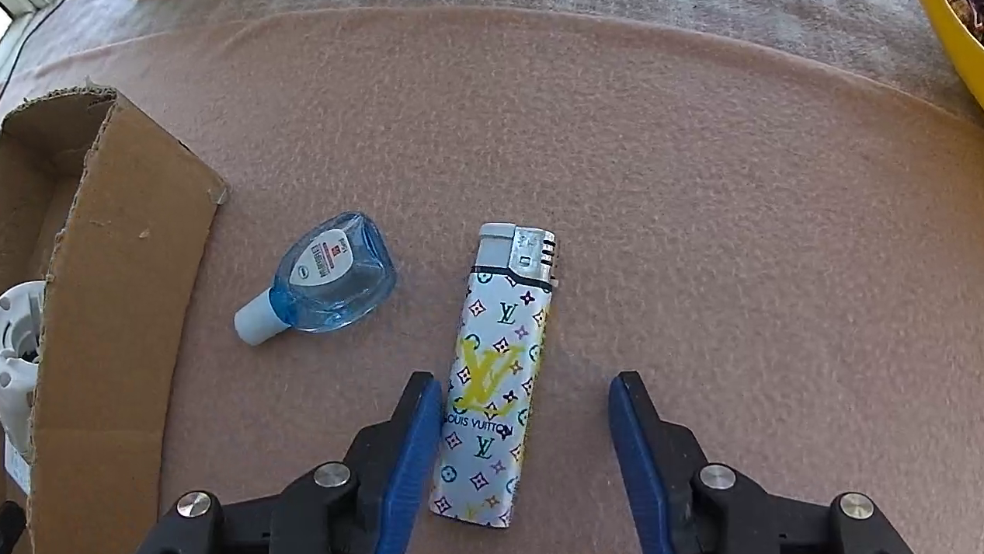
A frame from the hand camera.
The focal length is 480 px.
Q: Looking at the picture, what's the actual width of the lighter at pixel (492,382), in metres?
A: 0.022 metres.
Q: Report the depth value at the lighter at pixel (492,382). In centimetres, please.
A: 11.8 centimetres.
